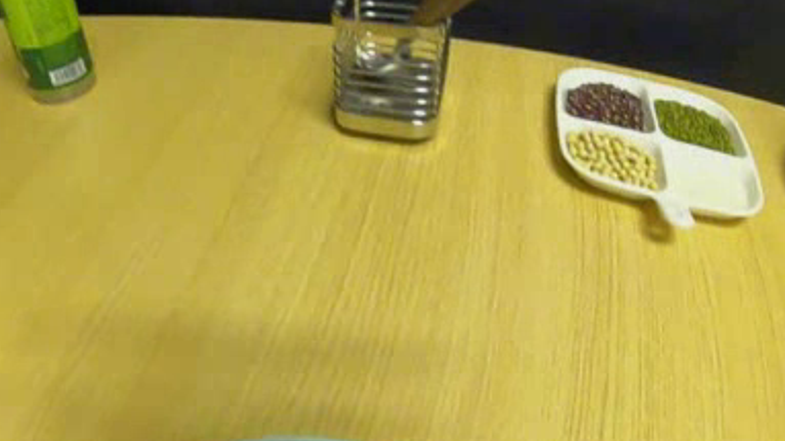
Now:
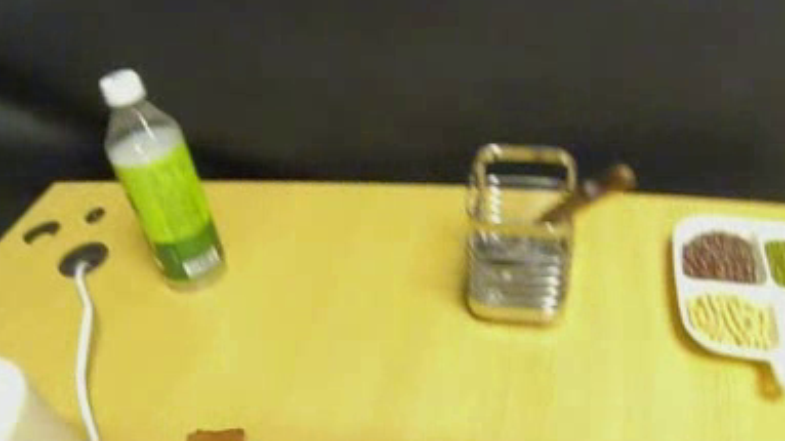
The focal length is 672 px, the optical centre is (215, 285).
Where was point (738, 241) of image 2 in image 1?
[627, 94]
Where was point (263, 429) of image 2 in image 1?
[107, 228]
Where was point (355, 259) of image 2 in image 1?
[224, 86]
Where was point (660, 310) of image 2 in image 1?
[540, 142]
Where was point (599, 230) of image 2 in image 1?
[478, 66]
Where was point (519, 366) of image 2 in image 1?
[384, 179]
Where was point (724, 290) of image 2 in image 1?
[608, 130]
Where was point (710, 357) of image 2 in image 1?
[591, 191]
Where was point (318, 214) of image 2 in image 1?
[194, 50]
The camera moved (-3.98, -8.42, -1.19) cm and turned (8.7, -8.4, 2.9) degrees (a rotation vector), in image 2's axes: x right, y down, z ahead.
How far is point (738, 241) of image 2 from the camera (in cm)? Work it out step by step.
Match in image 1: (627, 94)
Lens distortion: too large to triangulate
Estimated depth ≈ 42.4 cm
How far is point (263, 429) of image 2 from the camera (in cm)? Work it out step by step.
Match in image 1: (107, 228)
Lens distortion: too large to triangulate
Estimated depth ≈ 44.6 cm
